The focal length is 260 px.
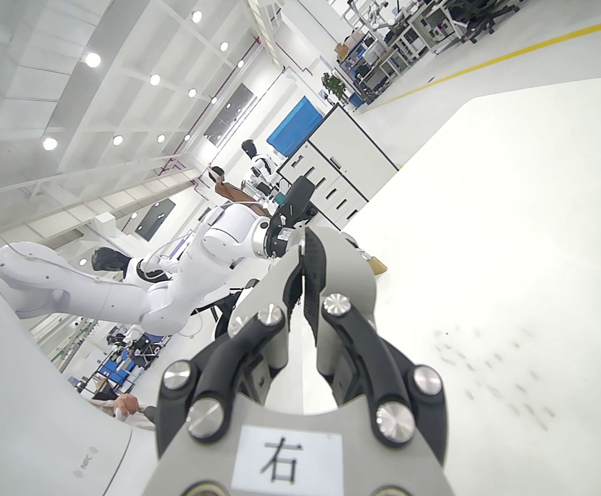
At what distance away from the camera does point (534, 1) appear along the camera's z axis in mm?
2485

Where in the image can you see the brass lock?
(377,266)

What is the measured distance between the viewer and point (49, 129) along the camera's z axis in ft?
9.39

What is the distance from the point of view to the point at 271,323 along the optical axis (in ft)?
0.28

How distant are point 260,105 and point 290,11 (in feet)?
5.75

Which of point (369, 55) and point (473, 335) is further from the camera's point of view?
point (369, 55)

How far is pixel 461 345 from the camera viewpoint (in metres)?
0.24

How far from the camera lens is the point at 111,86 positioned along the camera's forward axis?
320.9 cm

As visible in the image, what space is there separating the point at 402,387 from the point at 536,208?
307 millimetres

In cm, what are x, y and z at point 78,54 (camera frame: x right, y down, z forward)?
(-245.3, -215.2, 250.4)

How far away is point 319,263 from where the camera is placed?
0.366ft

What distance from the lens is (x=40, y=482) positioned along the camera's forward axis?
24.2 centimetres

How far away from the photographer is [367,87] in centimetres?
497.1

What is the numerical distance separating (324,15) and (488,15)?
2.48 metres

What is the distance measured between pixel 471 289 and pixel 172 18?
4731 mm

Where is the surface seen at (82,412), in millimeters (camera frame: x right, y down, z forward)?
(-308, 235, 330)

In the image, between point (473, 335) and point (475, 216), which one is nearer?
point (473, 335)

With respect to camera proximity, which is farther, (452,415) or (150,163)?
(150,163)
